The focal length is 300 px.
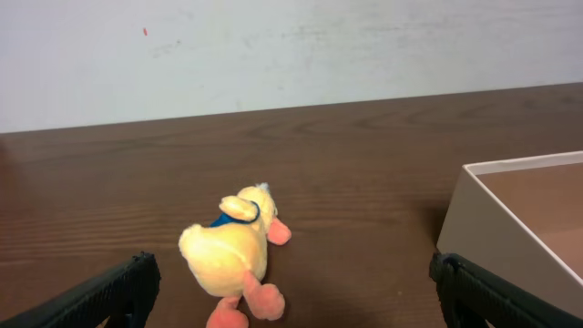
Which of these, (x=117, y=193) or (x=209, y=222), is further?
(x=117, y=193)

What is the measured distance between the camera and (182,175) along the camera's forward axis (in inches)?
17.13

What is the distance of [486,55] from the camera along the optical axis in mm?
577

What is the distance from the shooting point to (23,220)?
0.371 meters

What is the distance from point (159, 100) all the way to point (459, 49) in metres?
0.589

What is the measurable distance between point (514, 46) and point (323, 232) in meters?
0.560

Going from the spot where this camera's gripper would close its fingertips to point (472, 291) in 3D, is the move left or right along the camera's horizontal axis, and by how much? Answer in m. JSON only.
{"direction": "right", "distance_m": 0.047}

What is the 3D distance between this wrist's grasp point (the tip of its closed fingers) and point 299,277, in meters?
0.202

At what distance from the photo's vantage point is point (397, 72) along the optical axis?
0.581m

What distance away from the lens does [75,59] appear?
523mm

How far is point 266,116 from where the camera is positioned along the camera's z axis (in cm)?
58.5

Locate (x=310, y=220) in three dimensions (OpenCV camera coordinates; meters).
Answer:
(0.019, 0.065, 0.345)

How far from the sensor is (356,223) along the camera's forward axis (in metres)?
0.337

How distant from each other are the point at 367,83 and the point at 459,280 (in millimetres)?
552

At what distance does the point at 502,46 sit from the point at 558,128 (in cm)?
19.2

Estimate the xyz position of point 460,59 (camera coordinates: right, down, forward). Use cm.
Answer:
(32.8, -20.7, 57.8)

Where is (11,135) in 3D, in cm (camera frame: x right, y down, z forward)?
(-56.0, -5.9, 58.1)

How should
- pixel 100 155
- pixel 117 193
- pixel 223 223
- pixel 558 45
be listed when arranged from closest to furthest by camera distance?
pixel 223 223
pixel 117 193
pixel 100 155
pixel 558 45

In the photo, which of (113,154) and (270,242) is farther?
(113,154)

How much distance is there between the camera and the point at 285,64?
553mm

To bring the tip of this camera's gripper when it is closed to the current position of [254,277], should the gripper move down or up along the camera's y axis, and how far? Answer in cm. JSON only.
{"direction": "down", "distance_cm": 5.8}

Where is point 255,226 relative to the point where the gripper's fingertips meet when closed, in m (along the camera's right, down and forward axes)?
(-0.034, 0.022, 0.173)

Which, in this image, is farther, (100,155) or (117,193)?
(100,155)

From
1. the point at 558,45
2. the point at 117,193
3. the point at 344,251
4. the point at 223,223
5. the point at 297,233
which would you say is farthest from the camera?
the point at 558,45

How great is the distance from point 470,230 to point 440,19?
1.460 ft

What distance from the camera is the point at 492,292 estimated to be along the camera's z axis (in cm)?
6.8

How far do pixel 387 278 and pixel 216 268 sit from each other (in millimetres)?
157
